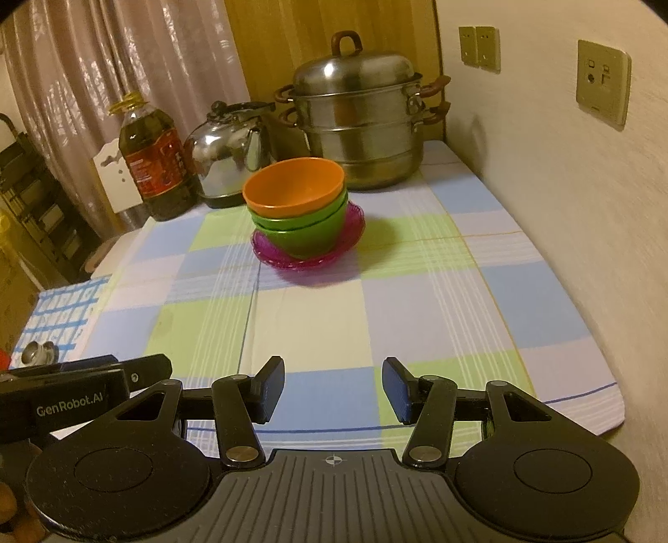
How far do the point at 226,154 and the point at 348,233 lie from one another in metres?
0.381

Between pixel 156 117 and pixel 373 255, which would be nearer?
pixel 373 255

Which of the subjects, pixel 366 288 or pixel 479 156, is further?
pixel 479 156

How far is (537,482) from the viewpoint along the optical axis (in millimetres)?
42

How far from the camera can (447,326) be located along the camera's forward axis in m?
0.366

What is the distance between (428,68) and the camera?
0.633 meters

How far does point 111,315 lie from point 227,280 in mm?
264

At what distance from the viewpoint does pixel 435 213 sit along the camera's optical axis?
0.535 metres

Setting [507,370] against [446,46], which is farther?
[446,46]

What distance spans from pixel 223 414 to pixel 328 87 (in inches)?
22.83

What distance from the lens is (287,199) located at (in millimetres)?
495

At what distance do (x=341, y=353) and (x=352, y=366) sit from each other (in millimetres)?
23

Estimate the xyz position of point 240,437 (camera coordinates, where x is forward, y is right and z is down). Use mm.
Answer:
(63, -21, 34)

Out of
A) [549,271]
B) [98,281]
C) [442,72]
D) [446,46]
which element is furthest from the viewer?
[98,281]

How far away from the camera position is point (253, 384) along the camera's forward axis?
96 millimetres

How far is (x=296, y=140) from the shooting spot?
771 millimetres

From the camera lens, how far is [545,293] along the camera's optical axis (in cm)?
36.5

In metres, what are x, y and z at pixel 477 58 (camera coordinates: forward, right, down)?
(0.439, 0.286, -0.456)

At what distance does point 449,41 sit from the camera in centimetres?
53.3

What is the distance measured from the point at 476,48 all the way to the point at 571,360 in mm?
572

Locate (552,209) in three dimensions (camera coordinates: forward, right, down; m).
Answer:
(0.373, 0.329, -0.120)

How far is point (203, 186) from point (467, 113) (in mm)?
647

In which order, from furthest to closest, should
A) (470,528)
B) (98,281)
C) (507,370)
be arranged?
(98,281)
(507,370)
(470,528)
